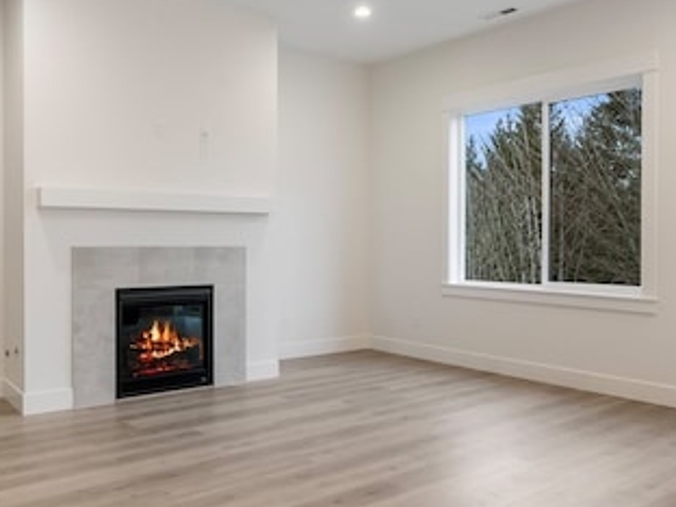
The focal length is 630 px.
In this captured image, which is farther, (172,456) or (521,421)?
(521,421)

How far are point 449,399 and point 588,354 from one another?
1168 mm

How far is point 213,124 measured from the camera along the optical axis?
15.7 feet

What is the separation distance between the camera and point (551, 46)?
5.03 metres

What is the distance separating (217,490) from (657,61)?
13.1 ft

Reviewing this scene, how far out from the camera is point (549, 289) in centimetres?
515

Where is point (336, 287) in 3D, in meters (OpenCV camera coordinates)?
(-0.02, 0.34, 6.37)

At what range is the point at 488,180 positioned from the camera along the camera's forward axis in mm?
5816

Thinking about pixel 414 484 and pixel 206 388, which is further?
pixel 206 388

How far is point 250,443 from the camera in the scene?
3.46 metres

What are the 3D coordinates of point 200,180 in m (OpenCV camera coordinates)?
(-1.06, -0.56, 4.73)

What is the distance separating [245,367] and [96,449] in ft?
5.83

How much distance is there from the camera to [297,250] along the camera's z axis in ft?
19.8

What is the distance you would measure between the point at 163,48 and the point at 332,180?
230 centimetres

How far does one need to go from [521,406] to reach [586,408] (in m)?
0.42

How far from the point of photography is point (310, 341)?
616cm

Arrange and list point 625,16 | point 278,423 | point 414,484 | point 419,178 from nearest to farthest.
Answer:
point 414,484
point 278,423
point 625,16
point 419,178

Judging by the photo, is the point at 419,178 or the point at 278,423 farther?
the point at 419,178

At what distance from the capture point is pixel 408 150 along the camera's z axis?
6.21m

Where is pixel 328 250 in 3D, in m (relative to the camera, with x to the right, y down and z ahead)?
(-0.11, -0.04, 6.27)

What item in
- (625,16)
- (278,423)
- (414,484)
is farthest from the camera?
(625,16)

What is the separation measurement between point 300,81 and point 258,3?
4.23ft
